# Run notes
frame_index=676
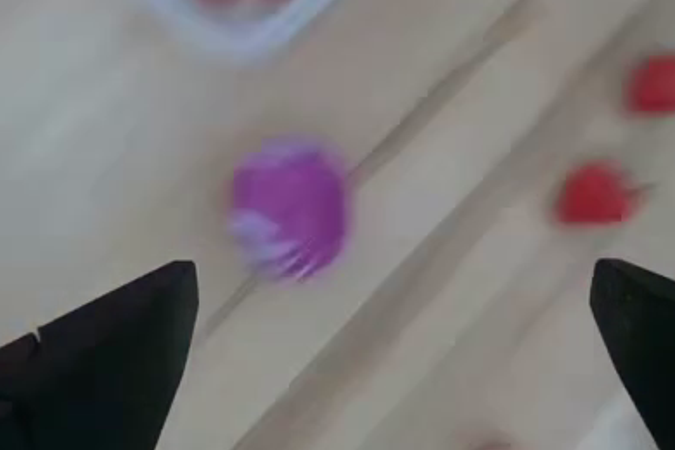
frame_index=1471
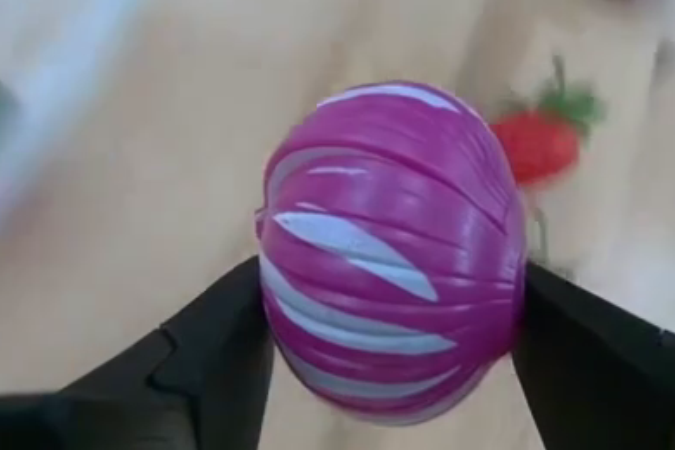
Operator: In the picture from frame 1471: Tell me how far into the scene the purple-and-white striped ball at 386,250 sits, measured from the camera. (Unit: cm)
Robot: 7.5
